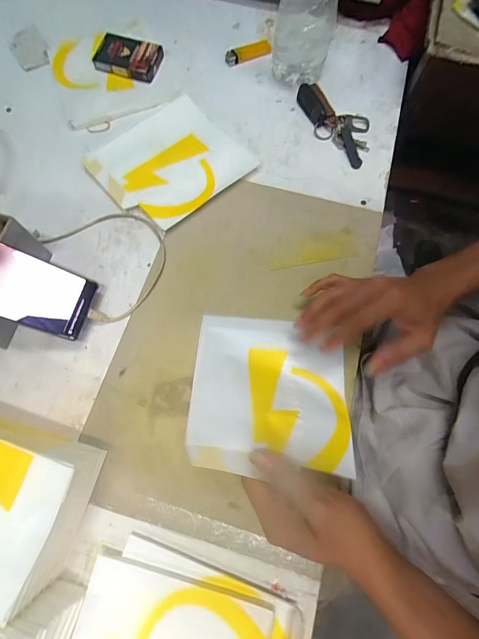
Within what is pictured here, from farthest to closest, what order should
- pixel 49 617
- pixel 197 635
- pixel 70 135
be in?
pixel 70 135
pixel 197 635
pixel 49 617

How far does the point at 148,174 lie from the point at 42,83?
0.266 meters

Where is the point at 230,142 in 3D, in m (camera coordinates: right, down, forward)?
(-0.013, -0.271, 0.487)

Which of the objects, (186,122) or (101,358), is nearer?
(101,358)

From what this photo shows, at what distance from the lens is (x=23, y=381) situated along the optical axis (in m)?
0.374

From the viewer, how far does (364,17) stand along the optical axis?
0.573 meters

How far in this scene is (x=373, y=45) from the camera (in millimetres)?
570

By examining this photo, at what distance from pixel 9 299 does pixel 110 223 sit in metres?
0.167

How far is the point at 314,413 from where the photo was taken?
1.102ft

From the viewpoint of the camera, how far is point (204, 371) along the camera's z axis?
1.124 feet

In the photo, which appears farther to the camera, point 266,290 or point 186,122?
point 186,122

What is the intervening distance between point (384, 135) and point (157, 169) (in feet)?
1.169

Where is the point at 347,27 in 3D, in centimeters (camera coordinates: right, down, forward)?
(19.6, -53.0, 57.8)

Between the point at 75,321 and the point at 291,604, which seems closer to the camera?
the point at 291,604

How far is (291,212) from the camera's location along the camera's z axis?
17.84 inches

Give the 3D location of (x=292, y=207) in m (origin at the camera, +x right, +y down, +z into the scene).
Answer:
(0.076, -0.161, 0.456)

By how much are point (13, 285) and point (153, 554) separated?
0.309 metres

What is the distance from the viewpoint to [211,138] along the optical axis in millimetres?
482

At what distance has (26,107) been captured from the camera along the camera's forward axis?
50.3 centimetres

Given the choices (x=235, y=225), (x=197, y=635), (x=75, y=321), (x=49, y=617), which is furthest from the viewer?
(x=235, y=225)

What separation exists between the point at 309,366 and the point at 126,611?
0.977ft

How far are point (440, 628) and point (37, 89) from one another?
80.8cm

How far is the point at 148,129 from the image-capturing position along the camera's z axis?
1.593 ft
